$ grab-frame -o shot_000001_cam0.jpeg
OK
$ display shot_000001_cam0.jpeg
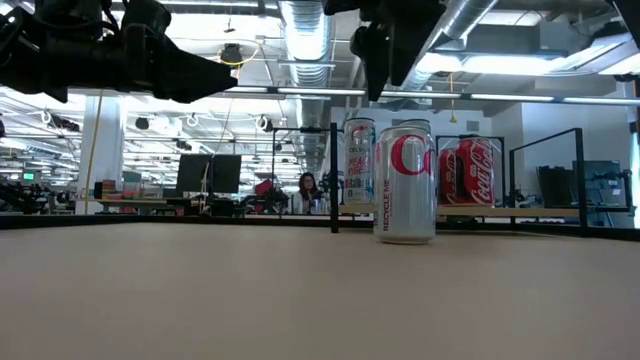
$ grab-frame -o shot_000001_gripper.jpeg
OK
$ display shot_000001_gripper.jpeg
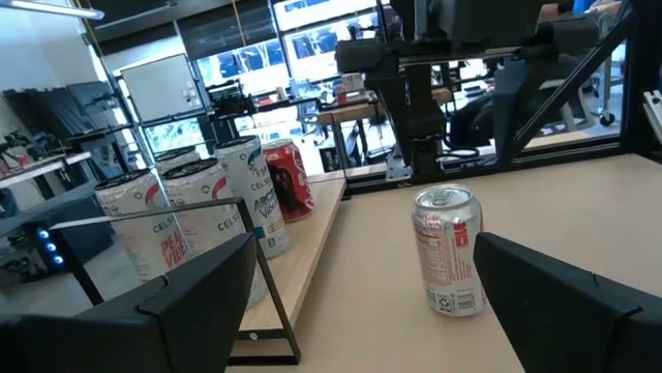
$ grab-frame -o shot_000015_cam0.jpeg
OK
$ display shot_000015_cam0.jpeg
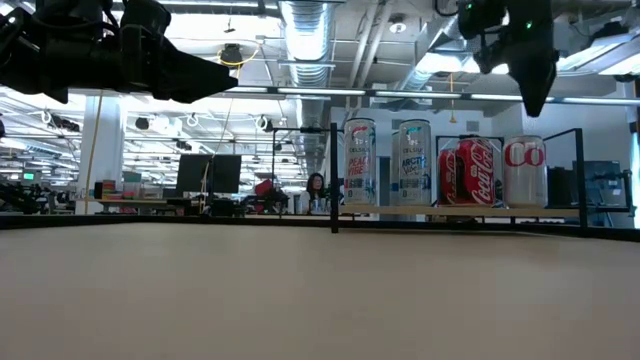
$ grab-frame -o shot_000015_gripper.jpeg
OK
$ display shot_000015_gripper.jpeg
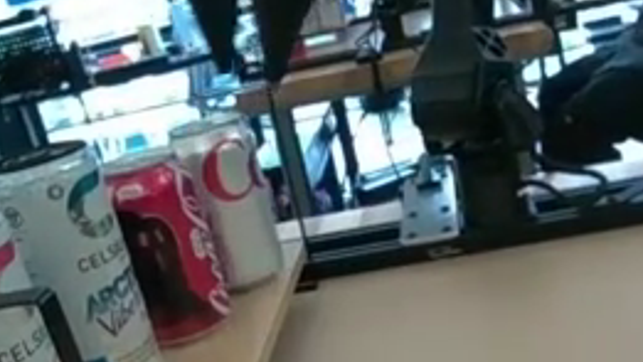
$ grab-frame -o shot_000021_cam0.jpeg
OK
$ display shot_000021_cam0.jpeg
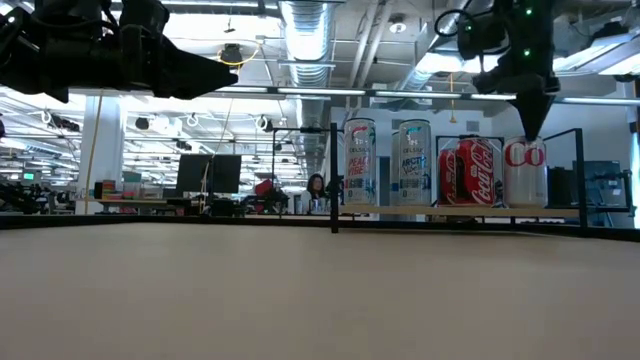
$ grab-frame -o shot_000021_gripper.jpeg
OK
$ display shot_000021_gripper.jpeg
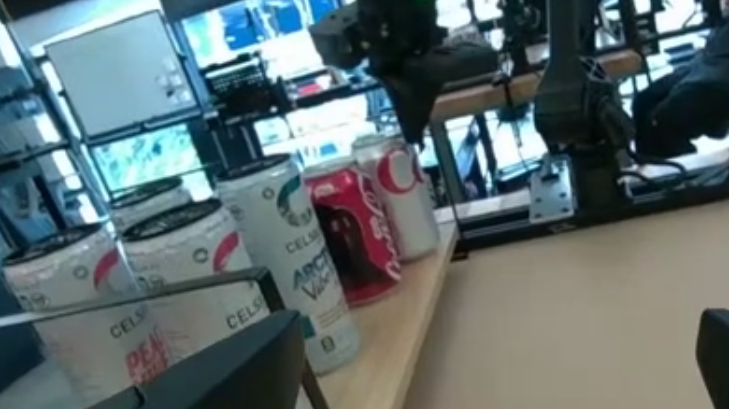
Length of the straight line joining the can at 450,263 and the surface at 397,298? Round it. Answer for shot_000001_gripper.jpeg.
11 cm
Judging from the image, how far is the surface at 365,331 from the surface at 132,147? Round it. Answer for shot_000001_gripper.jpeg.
460 cm
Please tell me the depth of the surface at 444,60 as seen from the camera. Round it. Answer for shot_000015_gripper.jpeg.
64 cm
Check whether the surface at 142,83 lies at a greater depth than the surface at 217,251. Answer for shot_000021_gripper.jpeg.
yes
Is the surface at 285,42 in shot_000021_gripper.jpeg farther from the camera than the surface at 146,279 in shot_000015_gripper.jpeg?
yes
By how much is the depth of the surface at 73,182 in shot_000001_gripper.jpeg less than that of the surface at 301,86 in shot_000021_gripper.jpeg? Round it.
101 cm
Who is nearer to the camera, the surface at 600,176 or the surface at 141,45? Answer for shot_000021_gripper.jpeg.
the surface at 600,176
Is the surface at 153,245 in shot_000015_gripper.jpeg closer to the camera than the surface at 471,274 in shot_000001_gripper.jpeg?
no
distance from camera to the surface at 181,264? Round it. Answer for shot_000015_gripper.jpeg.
50 cm
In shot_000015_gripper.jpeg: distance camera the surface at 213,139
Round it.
55 cm
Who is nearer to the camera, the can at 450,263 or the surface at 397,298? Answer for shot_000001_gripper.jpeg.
the can at 450,263
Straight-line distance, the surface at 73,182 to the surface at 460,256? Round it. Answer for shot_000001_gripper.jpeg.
417 cm
